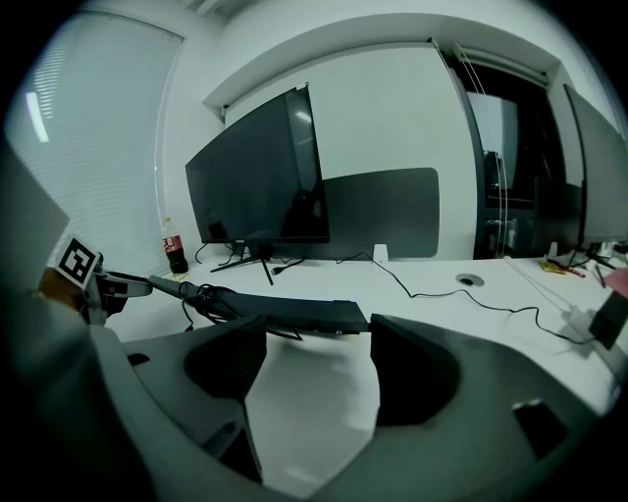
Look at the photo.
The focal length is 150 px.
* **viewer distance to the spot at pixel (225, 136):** 34.5 centimeters.
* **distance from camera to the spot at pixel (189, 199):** 65.9 centimeters.
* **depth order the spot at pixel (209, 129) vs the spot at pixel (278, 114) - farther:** The spot at pixel (209, 129).
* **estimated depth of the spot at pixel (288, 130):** 27.4 centimeters.
